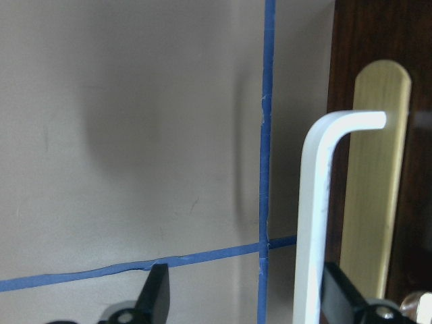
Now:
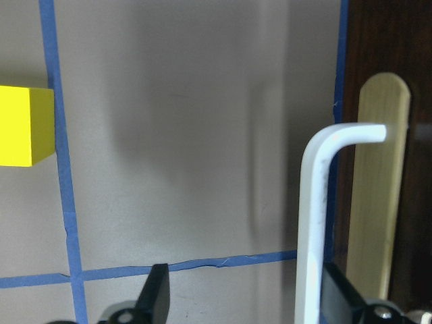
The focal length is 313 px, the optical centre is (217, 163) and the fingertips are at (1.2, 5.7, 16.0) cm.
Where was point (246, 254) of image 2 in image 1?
[176, 254]
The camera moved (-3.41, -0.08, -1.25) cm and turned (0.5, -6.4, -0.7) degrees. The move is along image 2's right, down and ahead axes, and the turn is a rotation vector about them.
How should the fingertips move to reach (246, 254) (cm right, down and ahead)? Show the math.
Match in image 1: (176, 254)
Lens distortion: small
Corrected for the turn = (176, 254) rotated by (-0.5, 6.4, 0.7) degrees = (210, 256)
Parallax in x = 210 − 246 = -36 px
Pixels from centre = 210 − 217 = -7 px
Depth = (focal length × move right − pixels from centre × move ahead) ÷ parallax = (313 × (-3.41) − (-7) × (-1.25)) ÷ (-36) = (-1067.33 − 8.75) ÷ (-36) = -1076.08 ÷ (-36) = 29.9 cm
Right of the camera = (x − centre x) × depth ÷ focal length = (246 − 217) × 29.9 ÷ 313 = 2.8 cm
Down from the camera = (y − centre y) × depth ÷ focal length = (254 − 163) × 29.9 ÷ 313 = 8.7 cm
From the fingertips = (right, down, depth) − fingertips = (2.8, 8.7, 29.9) − (1.2, 5.7, 16.0) = (1.6, 3.0, 13.9) cm
Between the fingers? no
